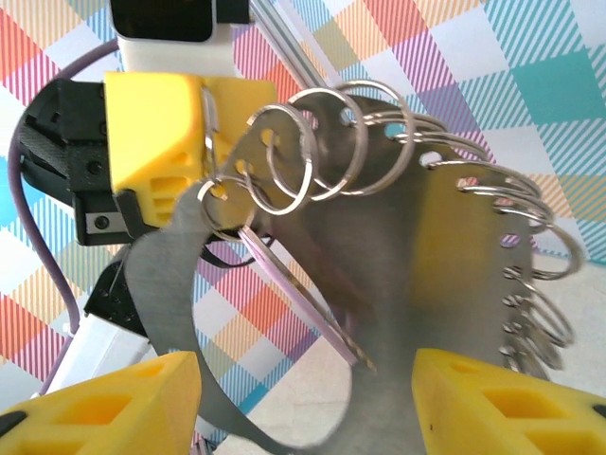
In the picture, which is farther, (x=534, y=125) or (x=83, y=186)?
(x=534, y=125)

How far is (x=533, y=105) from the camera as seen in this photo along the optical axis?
481 millimetres

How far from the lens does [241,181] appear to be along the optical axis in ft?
0.32

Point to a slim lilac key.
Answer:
(294,284)

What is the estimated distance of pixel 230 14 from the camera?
16.5cm

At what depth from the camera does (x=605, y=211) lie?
0.52m

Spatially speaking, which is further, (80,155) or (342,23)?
(342,23)

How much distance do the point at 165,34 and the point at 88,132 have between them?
5.2 cm

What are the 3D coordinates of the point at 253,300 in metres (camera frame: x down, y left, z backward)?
(0.165, 0.104, -0.855)

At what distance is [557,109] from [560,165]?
0.09 meters

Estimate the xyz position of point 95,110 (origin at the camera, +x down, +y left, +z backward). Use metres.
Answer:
(-0.047, 0.081, -0.147)

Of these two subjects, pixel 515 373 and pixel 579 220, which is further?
pixel 579 220

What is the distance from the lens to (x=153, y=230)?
12.8 centimetres

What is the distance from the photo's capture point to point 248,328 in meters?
0.86

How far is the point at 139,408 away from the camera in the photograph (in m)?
0.07

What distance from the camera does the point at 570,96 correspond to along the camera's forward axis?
43.8 cm

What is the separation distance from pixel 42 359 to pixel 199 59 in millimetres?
766

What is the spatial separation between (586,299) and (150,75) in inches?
26.23
